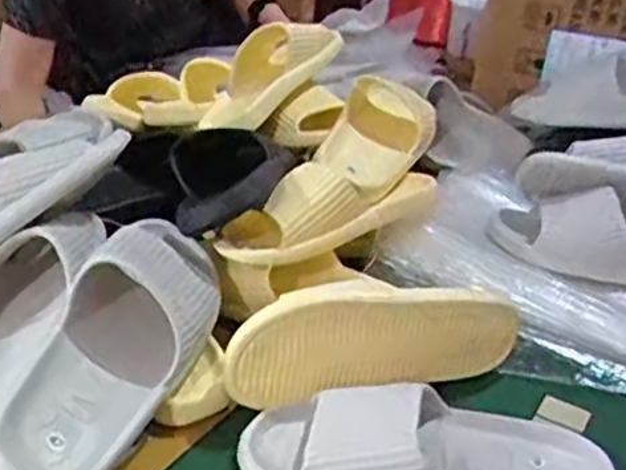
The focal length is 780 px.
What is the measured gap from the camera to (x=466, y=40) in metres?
1.380

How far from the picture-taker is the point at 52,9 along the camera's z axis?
132.5 centimetres

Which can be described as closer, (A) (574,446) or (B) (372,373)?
(A) (574,446)

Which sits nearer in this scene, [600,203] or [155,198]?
[600,203]

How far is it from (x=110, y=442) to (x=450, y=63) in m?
1.088

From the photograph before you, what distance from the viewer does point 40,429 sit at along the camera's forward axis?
528mm

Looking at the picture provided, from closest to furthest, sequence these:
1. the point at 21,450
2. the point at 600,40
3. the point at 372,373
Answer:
the point at 21,450 < the point at 372,373 < the point at 600,40

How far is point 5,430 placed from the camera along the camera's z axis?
1.686ft

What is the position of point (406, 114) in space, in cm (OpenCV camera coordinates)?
(10.1, -12.9, 84.9)

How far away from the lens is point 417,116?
841 mm

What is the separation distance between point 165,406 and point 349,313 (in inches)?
6.29

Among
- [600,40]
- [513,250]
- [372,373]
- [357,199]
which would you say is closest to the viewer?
[372,373]

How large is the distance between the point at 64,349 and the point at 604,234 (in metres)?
0.520

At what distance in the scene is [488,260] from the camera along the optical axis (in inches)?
29.93

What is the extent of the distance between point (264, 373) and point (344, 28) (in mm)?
1203

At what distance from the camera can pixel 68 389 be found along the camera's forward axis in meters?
0.554

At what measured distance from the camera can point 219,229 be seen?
0.704 m

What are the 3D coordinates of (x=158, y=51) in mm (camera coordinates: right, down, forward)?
(-291, -345, 1481)

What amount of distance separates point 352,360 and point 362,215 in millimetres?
148

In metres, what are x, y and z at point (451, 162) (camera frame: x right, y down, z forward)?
(0.182, -0.094, 1.028)

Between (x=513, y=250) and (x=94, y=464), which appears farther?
(x=513, y=250)

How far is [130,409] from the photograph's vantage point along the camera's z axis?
1.857 feet

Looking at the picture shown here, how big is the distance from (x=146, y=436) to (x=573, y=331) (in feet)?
1.259
